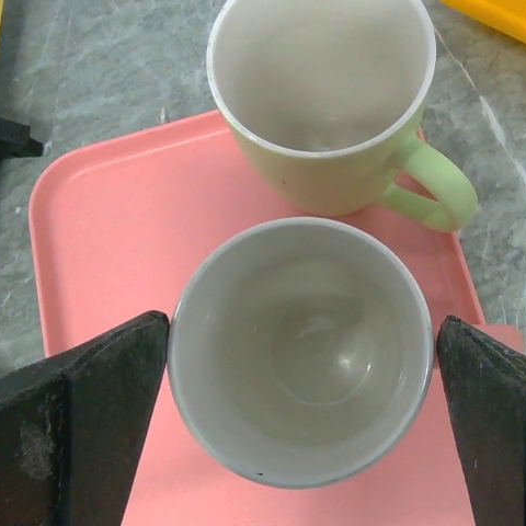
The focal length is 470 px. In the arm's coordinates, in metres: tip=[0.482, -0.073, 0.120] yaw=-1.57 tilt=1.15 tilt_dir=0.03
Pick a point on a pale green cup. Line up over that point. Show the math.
Pale green cup: at (319, 65)
Spot straight below the gripper: (316, 342)
Offset right in the image: about 0.002 m
Offset up in the image: about 0.122 m
Image right, in the arm's axes = (cos(yaw), sin(yaw)) = (cos(-1.57), sin(-1.57)) = (0.001, -1.000)
Image up, in the arm's axes = (-sin(yaw), cos(yaw)) = (1.000, 0.001)
Move = offset right * image right + offset up * image up = 0.002 * (0.001, -1.000) + 0.122 * (1.000, 0.001) = (0.122, -0.002) m
New position = tip + move = (0.482, -0.073) + (0.122, -0.002) = (0.604, -0.075) m
Distance to move = sqrt(0.122^2 + (-0.002)^2) = 0.122 m
Lined up before the move (within 0.02 m)? 0.122 >= 0.02, so no
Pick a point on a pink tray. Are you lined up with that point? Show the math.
Pink tray: at (141, 199)
Spot straight below the gripper: (316, 342)
Offset right in the image: about -0.103 m
Offset up in the image: about 0.083 m
Image right, in the arm's axes = (cos(yaw), sin(yaw)) = (cos(-1.57), sin(-1.57)) = (0.001, -1.000)
Image up, in the arm's axes = (-sin(yaw), cos(yaw)) = (1.000, 0.001)
Move = offset right * image right + offset up * image up = -0.103 * (0.001, -1.000) + 0.083 * (1.000, 0.001) = (0.083, 0.103) m
New position = tip + move = (0.482, -0.073) + (0.083, 0.103) = (0.565, 0.030) m
Distance to move = sqrt(0.083^2 + 0.103^2) = 0.132 m
Lined up (within 0.02 m)? 0.132 >= 0.02, so no
